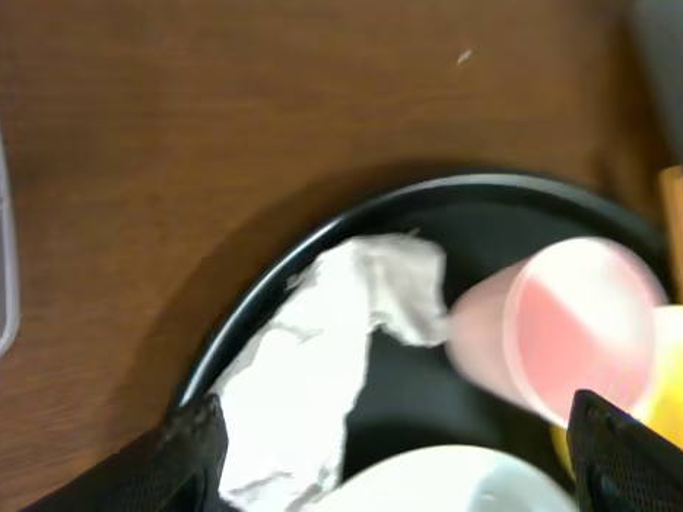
measured fingertip distance to the wrapper @ (x=315, y=369) ... 5.1 inches
